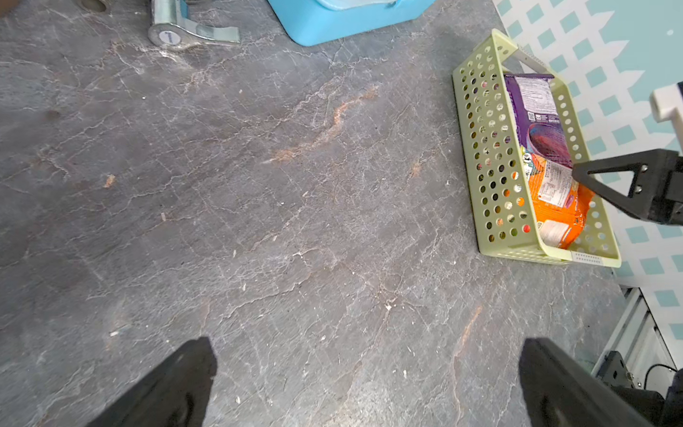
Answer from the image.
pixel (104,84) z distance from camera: 9.3 inches.
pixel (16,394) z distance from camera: 7.3 inches.
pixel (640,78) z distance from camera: 21.3 inches.
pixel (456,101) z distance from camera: 18.2 inches.
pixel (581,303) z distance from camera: 19.6 inches.
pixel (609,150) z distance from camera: 24.0 inches.
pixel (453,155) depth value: 16.8 inches.
